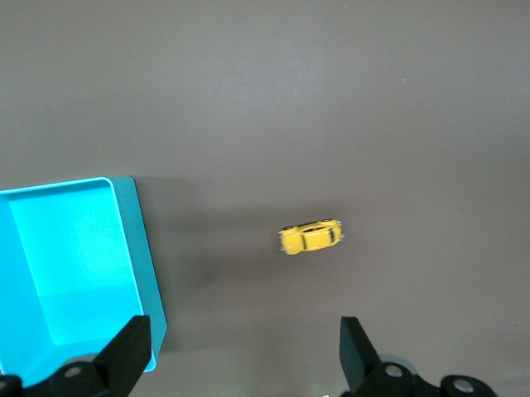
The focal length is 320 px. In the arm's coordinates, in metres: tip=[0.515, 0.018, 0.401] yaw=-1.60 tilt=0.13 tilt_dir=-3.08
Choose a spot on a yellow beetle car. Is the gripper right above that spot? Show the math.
Yellow beetle car: at (319, 235)
Where the gripper would land: (258, 186)
Error right in the image ≈ 0.095 m
Error up in the image ≈ -0.069 m
Image right, in the arm's axes = (cos(yaw), sin(yaw)) = (cos(-1.60), sin(-1.60)) = (-0.029, -1.000)
Image up, in the arm's axes = (-sin(yaw), cos(yaw)) = (1.000, -0.029)
Move = error right · image right + error up · image up = 0.095 · (-0.029, -1.000) + (-0.069) · (1.000, -0.029) = (-0.072, -0.093) m
Target = tip + move = (0.515, 0.018) + (-0.072, -0.093) = (0.443, -0.075) m
Distance to move = √((-0.072)² + (-0.093)²) = 0.118 m
Lined up (within 0.02 m)? 0.118 ≥ 0.02, so no
